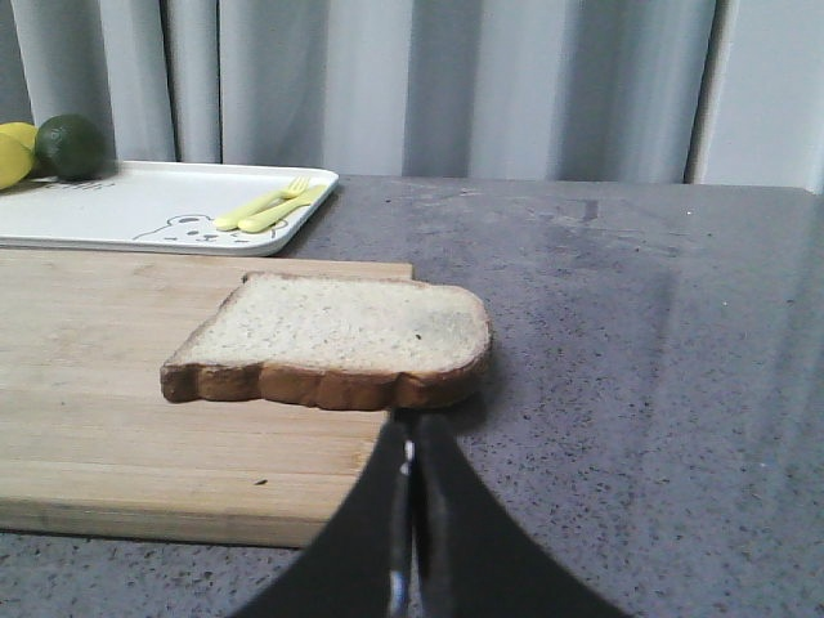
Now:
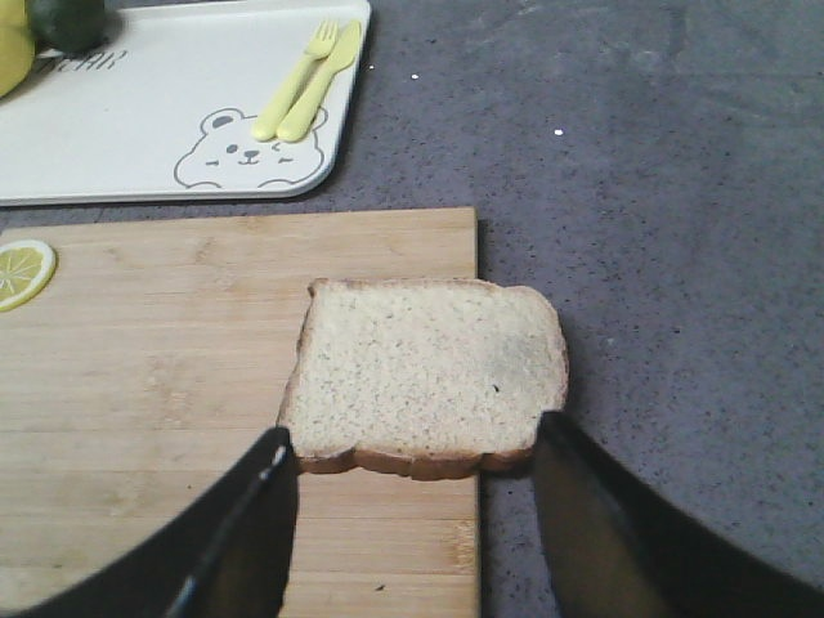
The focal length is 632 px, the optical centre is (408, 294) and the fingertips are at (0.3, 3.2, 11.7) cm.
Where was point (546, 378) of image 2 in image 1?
[469, 335]
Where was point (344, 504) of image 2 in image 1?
[237, 422]
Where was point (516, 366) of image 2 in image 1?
[441, 327]
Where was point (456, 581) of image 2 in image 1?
[351, 480]
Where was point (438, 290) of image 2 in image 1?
[370, 284]
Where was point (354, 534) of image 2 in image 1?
[242, 444]
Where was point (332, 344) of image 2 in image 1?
[257, 305]
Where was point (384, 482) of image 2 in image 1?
[286, 410]
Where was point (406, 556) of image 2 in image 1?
[298, 461]
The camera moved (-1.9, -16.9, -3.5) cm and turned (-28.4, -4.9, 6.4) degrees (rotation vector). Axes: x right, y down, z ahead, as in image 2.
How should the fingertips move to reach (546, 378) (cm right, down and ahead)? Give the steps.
Same point in image 1: (469, 335)
Lens distortion: small
Without the rotation = (469, 335) rotated by (28.4, 4.9, -6.4) degrees = (520, -9)
Disparity in y = -9 - 378 = -387 px
Pixels from centre = -9 - 294 = -303 px
Depth = (focal length · move down - pixels from centre · move ahead) / disparity = (632 · (-16.9) - (-303) · (-3.5)) / (-387) = (-10680.8 - 1060.5) / (-387) = -11741.3 / (-387) = 30.3 cm
Right of the camera = (x - centre x) · depth / focal length = (546 - 408) · 30.3 / 632 = 6.6 cm
Down from the camera = (y - centre y) · depth / focal length = (378 - 294) · 30.3 / 632 = 4.0 cm
From the fingertips = (right, down, depth) - fingertips = (6.6, 4.0, 30.3) - (0.3, 3.2, 11.7) = (6.3, 0.8, 18.6) cm
Between the fingers? no
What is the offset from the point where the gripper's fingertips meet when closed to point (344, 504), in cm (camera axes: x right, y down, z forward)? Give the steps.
Same point in image 1: (237, 422)
Lens distortion: small
Without the rotation = (237, 422) rotated by (28.4, 4.9, -6.4) degrees = (290, 118)
Disparity in y = 118 - 504 = -386 px
Pixels from centre = 118 - 294 = -176 px
Depth = (focal length · move down - pixels from centre · move ahead) / disparity = (632 · (-16.9) - (-176) · (-3.5)) / (-386) = (-10680.8 - 616) / (-386) = -11296.8 / (-386) = 29.3 cm
Right of the camera = (x - centre x) · depth / focal length = (344 - 408) · 29.3 / 632 = -3.0 cm
Down from the camera = (y - centre y) · depth / focal length = (504 - 294) · 29.3 / 632 = 9.7 cm
From the fingertips = (right, down, depth) - fingertips = (-3.0, 9.7, 29.3) - (0.3, 3.2, 11.7) = (-3.3, 6.5, 17.6) cm
Between the fingers? no
